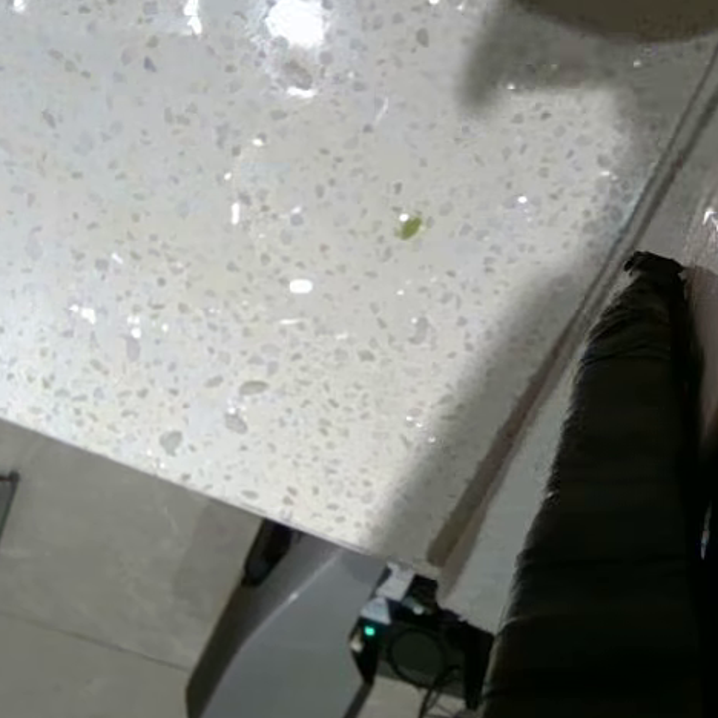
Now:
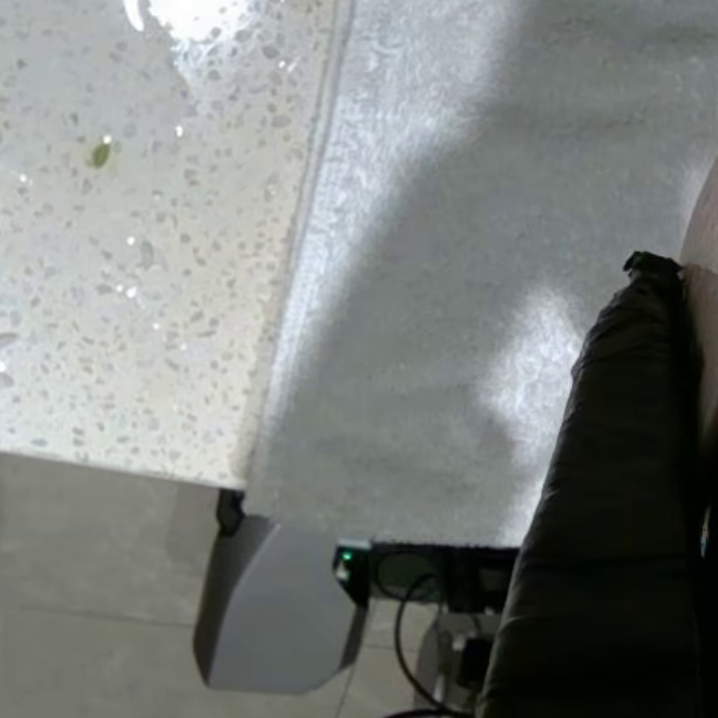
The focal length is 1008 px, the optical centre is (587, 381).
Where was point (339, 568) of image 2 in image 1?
[355, 639]
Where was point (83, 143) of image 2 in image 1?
[388, 212]
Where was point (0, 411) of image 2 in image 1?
[216, 458]
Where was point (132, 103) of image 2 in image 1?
[447, 183]
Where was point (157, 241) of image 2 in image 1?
[424, 319]
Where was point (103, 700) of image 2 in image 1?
out of view
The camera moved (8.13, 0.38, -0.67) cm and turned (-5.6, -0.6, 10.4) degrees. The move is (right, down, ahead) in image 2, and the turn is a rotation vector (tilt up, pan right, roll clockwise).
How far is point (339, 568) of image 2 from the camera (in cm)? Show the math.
In image 1: (355, 639)
Lens distortion: small
Corrected for the turn = (355, 639) rotated by (5.6, 0.6, -10.4) degrees = (411, 572)
Disparity in x = 411 − 339 = 72 px
Pixels from centre = 411 − 587 = -176 px
Depth = (focal length × move right − pixels from centre × move ahead) / disparity = (1008 × 8.13 − (-176) × (-0.67)) / 72 = (8195.04 − 117.92) / 72 = 8077.12 / 72 = 112.2 cm
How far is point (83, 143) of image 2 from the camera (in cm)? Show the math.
In image 1: (388, 212)
Lens distortion: small
Corrected for the turn = (388, 212) rotated by (5.6, 0.6, -10.4) degrees = (358, 149)
Disparity in x = 358 − 83 = 275 px
Pixels from centre = 358 − 587 = -229 px
Depth = (focal length × move right − pixels from centre × move ahead) / disparity = (1008 × 8.13 − (-229) × (-0.67)) / 275 = (8195.04 − 153.43) / 275 = 8041.61 / 275 = 29.2 cm
